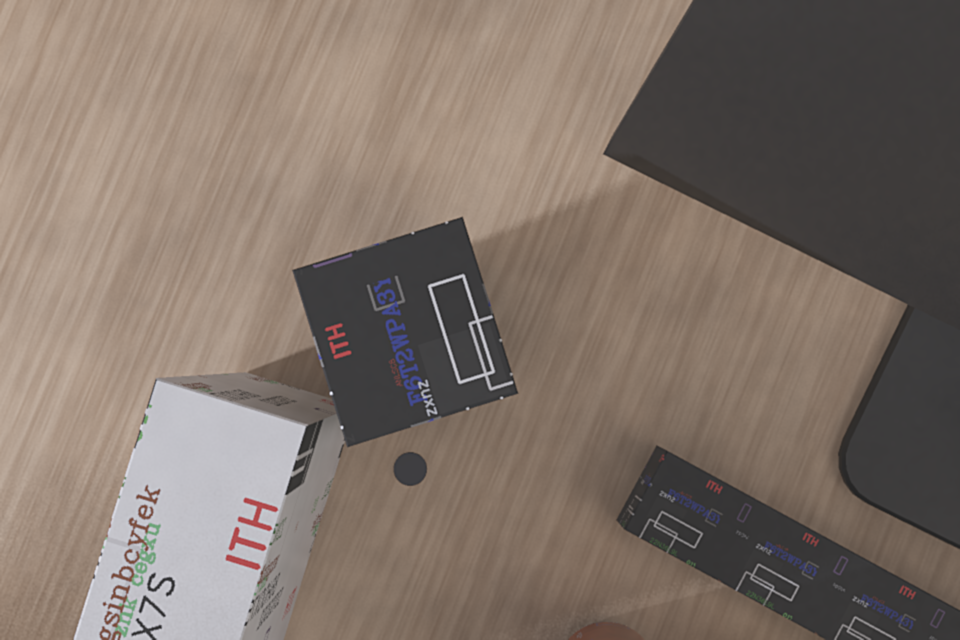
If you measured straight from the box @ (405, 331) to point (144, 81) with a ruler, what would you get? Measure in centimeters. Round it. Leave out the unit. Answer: 29
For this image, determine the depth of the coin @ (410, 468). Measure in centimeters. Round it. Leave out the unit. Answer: 72
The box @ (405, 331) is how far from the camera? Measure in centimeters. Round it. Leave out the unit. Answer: 52
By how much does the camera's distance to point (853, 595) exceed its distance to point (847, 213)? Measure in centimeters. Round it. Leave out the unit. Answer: 20
